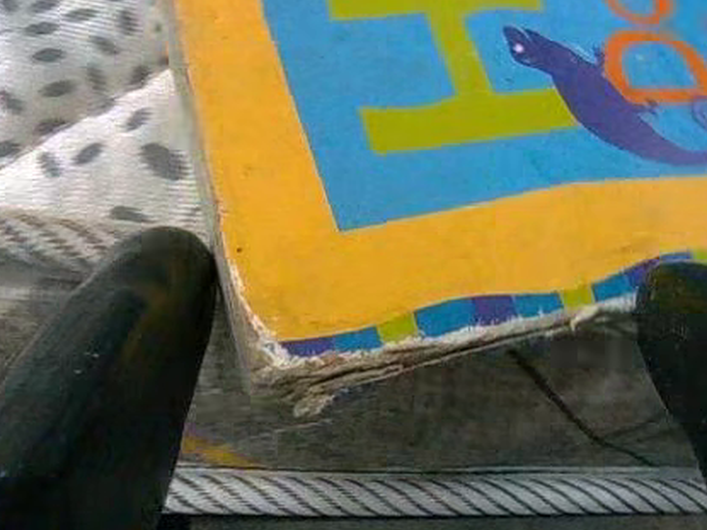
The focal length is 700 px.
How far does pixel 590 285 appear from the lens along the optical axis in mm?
104

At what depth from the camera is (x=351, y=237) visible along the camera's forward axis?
0.323 ft

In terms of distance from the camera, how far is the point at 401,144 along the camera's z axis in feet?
0.35

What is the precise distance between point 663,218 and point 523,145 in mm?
27

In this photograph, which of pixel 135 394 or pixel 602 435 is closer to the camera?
pixel 135 394

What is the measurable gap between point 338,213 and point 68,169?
0.05m

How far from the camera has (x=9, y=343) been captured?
0.12 meters

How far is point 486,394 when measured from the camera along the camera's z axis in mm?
121

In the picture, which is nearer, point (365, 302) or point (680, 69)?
point (365, 302)

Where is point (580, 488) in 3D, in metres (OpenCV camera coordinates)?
(0.056, 0.055, 0.168)

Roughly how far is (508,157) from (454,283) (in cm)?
2.5

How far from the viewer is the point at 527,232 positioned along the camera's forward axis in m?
0.10

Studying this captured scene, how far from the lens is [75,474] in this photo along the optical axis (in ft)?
0.20

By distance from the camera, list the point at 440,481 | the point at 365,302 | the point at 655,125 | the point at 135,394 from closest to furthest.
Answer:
the point at 135,394 → the point at 365,302 → the point at 655,125 → the point at 440,481

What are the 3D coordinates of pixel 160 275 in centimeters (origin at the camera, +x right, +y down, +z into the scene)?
(-2.2, 0.1, 8.2)

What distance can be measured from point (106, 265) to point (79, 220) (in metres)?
0.03

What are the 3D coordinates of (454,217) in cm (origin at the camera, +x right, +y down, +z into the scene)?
(1.5, -0.7, 10.3)

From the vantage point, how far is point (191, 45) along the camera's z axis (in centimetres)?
10.7

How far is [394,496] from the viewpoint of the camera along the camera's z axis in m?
0.16

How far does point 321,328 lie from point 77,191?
4.9 cm

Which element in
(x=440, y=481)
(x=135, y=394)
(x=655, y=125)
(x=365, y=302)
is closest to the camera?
(x=135, y=394)

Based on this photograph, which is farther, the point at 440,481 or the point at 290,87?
the point at 440,481
